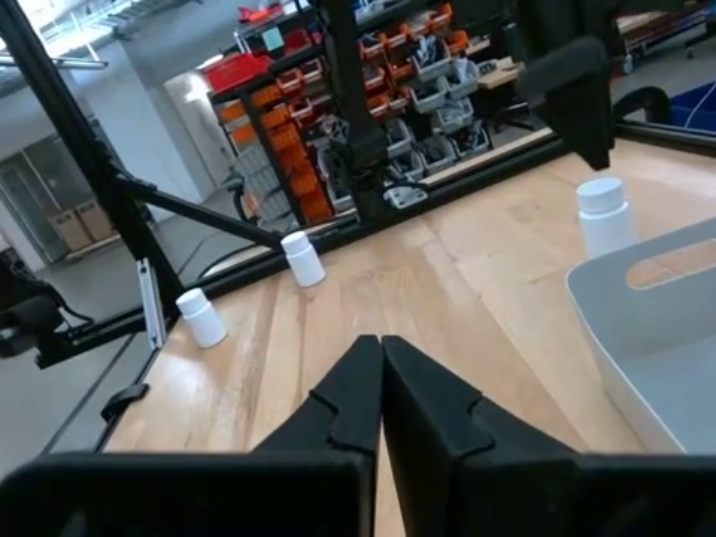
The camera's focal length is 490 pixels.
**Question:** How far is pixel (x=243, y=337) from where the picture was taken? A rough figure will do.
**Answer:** 0.61 m.

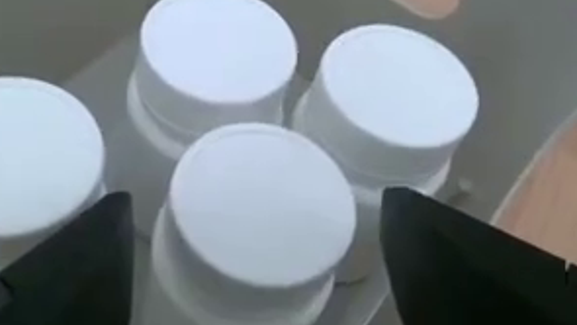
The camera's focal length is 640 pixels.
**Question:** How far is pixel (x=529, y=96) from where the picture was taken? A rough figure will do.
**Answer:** 0.17 m.

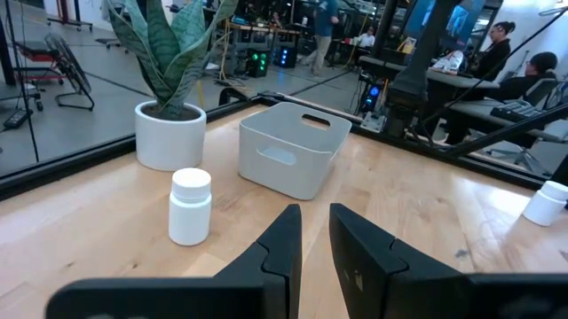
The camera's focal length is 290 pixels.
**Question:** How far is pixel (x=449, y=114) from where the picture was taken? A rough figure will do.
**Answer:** 1.08 m.

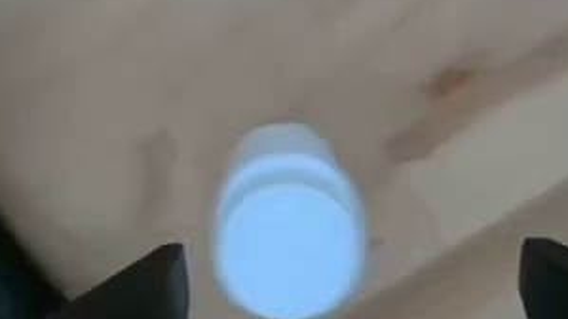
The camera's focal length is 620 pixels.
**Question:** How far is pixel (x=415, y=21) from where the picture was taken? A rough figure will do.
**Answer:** 0.20 m.

